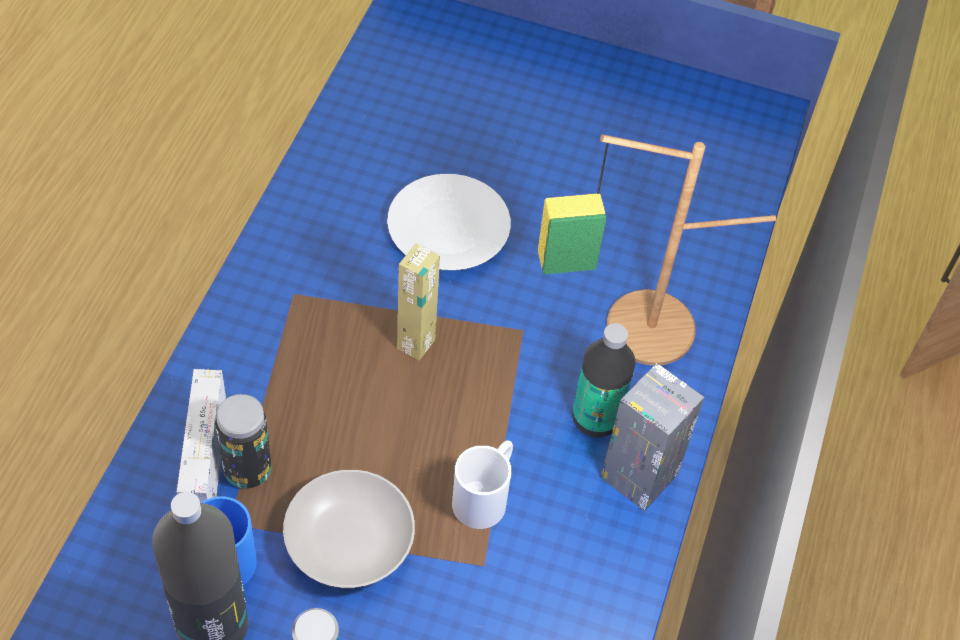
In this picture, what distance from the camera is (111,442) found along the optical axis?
298.2 cm

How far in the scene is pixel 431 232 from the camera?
2170 millimetres

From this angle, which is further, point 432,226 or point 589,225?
point 432,226

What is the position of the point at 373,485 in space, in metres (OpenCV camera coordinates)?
(-0.138, 0.214, 1.901)

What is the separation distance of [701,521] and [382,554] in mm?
1237

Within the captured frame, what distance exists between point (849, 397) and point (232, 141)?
1.526m

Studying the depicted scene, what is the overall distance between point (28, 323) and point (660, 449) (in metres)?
1.790

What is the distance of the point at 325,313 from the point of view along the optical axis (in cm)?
207.9

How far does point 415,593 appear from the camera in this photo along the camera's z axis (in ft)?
6.046

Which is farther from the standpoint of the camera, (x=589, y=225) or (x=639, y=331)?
(x=639, y=331)

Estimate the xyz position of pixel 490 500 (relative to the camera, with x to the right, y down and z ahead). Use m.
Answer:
(0.013, 0.225, 1.839)

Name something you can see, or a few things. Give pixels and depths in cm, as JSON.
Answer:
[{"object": "box", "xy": [202, 436], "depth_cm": 185.0}, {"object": "bottle", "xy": [200, 571], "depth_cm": 158.9}]

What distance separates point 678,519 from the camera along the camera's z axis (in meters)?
1.924

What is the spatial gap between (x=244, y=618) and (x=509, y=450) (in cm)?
39.8

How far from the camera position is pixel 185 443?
72.56 inches

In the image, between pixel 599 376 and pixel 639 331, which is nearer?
pixel 599 376

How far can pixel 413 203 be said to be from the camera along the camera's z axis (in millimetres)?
2192

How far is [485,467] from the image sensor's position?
190.3 cm
